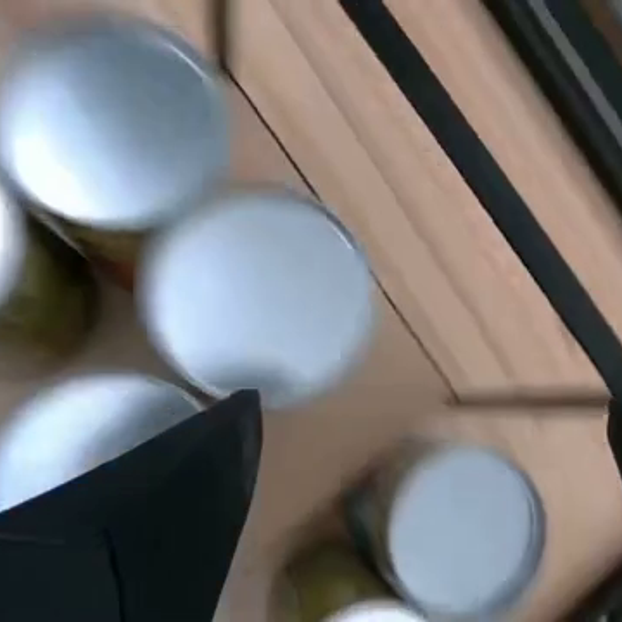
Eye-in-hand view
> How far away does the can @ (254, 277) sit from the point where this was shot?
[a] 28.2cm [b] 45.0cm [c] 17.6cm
c
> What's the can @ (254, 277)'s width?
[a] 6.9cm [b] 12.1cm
a
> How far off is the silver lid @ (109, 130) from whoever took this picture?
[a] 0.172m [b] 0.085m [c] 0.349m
a
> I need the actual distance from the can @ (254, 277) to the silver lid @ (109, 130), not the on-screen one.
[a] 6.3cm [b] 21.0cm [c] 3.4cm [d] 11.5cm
a
